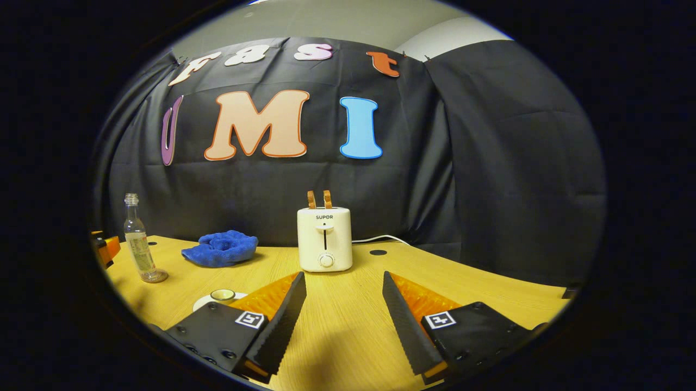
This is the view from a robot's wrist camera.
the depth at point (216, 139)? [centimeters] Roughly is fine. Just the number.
48
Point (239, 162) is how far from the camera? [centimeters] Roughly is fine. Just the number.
53
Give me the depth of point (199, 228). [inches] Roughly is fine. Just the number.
20
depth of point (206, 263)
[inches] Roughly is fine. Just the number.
12
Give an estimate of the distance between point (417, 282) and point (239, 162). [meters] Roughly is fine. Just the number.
0.67
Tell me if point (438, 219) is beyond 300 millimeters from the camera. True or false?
true
